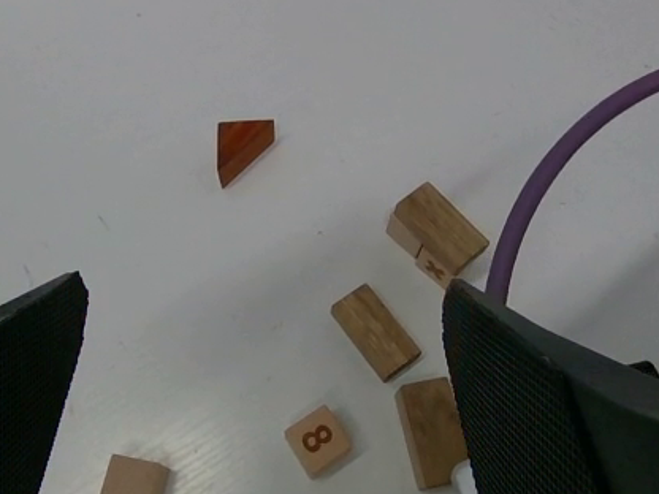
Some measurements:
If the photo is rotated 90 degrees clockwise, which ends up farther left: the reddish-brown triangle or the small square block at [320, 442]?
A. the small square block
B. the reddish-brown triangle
A. the small square block
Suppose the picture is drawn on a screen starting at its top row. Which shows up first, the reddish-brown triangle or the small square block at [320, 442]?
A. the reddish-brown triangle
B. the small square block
A. the reddish-brown triangle
